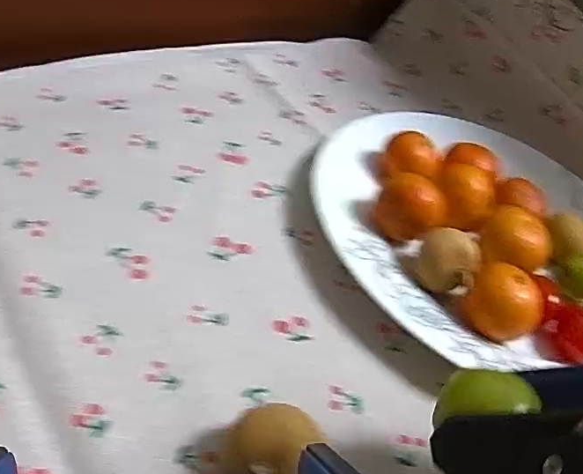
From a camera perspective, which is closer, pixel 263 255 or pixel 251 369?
pixel 251 369

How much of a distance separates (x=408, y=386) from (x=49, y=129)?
0.673ft

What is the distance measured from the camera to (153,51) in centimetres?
38.2

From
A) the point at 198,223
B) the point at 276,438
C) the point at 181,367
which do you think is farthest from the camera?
the point at 198,223

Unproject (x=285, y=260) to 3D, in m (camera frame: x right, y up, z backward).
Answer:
(-0.002, -0.010, -0.280)

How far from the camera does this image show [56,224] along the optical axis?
0.259m

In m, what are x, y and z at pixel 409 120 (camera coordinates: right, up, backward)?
(0.070, 0.068, -0.377)

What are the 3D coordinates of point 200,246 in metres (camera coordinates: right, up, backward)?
(-0.038, -0.004, -0.271)

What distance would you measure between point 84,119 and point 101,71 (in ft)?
0.163

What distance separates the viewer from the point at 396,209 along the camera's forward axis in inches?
11.25

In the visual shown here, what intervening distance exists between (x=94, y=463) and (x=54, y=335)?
2.09 inches

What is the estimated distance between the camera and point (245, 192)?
1.007 feet

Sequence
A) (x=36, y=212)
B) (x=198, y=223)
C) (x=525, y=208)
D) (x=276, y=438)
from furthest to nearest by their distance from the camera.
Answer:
(x=525, y=208) > (x=198, y=223) > (x=36, y=212) > (x=276, y=438)

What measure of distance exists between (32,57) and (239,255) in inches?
7.39

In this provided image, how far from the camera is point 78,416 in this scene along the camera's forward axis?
19.7cm

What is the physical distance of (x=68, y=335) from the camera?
21.9cm

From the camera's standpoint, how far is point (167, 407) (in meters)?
0.209

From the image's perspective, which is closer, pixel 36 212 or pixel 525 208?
pixel 36 212

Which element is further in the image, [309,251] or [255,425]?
[309,251]

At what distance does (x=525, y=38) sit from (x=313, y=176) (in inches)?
7.97

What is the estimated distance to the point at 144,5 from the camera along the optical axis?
37.1 centimetres

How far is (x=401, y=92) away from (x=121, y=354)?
0.288m

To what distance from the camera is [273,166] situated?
1.078 feet
